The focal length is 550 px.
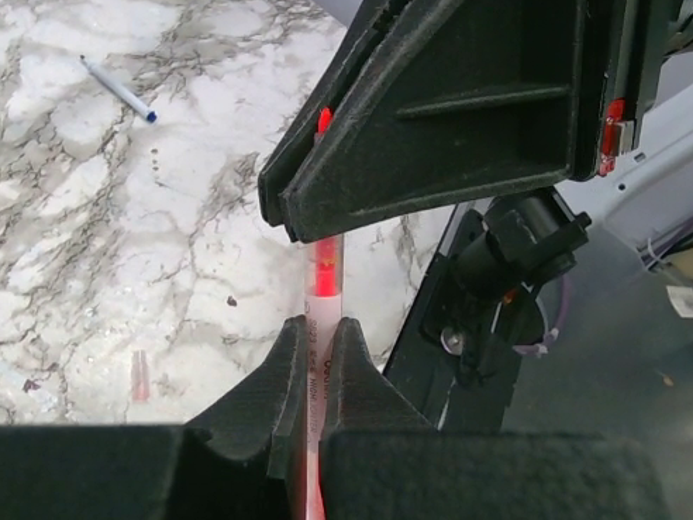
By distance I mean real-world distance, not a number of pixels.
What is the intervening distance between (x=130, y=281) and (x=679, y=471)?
1.942 feet

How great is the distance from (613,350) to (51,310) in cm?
58.7

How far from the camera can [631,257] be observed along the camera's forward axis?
0.774m

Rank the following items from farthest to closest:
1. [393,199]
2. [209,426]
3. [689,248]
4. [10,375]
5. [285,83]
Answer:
1. [689,248]
2. [285,83]
3. [10,375]
4. [393,199]
5. [209,426]

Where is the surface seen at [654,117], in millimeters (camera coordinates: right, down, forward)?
(248, -115, 439)

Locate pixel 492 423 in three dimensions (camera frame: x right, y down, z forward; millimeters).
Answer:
(133, 149, 502)

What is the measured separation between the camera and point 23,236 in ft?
1.292

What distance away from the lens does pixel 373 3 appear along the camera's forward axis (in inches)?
5.55

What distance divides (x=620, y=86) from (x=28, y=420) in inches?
14.20

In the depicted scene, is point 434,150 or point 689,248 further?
point 689,248

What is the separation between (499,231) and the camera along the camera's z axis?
49.0 cm

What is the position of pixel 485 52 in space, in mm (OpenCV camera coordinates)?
(35, -52, 139)

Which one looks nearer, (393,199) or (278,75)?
(393,199)

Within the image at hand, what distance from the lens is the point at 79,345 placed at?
374mm

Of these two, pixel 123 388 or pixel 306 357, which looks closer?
pixel 306 357

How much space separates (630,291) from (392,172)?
0.701 m

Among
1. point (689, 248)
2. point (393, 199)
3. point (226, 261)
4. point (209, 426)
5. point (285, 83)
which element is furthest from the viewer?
point (689, 248)

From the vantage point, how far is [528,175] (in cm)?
14.9

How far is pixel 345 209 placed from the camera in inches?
5.15

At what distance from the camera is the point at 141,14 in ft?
1.868

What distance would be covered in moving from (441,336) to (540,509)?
1.646 feet

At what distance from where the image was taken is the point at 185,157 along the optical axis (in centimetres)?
49.9

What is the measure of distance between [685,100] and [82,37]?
52.8 cm
